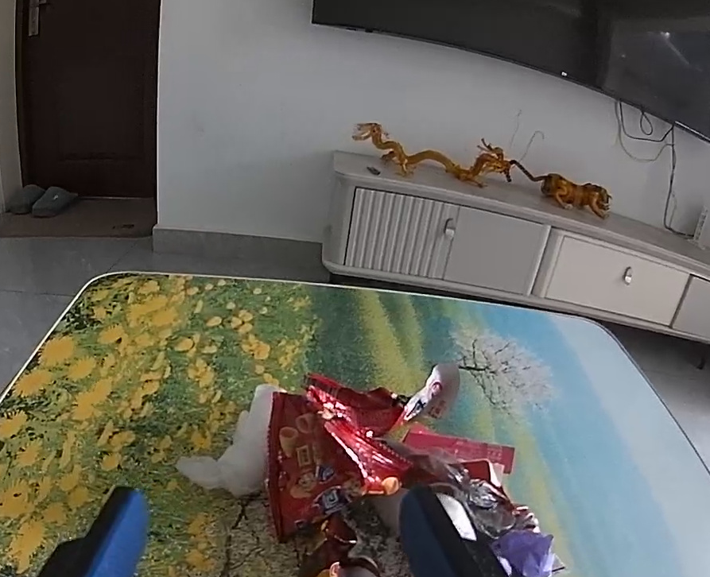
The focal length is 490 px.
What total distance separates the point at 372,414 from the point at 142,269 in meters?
1.42

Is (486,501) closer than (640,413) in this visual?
Yes

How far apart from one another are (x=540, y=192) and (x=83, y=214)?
1849 millimetres

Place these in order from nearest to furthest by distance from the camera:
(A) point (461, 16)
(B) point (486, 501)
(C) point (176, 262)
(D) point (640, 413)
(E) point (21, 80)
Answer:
1. (B) point (486, 501)
2. (D) point (640, 413)
3. (A) point (461, 16)
4. (C) point (176, 262)
5. (E) point (21, 80)

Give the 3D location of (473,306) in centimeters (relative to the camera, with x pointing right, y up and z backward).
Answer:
(12.9, -1.7, -52.2)

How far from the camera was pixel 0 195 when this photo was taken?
1.93 metres

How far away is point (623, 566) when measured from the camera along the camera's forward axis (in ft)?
0.79

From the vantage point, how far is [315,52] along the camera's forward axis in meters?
1.39

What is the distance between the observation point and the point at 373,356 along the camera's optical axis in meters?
0.41

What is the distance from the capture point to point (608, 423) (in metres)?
0.37

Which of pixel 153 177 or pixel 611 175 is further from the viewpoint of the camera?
pixel 153 177

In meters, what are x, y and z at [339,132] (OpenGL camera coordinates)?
(-0.035, 0.495, -1.494)

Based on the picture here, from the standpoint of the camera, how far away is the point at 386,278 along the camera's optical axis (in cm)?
141.5

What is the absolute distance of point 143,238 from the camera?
175.9 centimetres

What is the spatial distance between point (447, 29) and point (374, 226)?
0.67 meters

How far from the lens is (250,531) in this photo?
232 millimetres

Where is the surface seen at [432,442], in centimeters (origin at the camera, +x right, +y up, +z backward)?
(4.7, -8.9, -27.7)

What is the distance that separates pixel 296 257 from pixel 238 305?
1213 mm

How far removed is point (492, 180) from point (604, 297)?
52.3 centimetres

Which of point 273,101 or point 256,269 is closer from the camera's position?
point 273,101

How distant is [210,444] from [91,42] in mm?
2286

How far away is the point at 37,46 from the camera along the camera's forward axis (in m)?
1.82

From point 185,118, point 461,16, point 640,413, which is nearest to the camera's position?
point 640,413
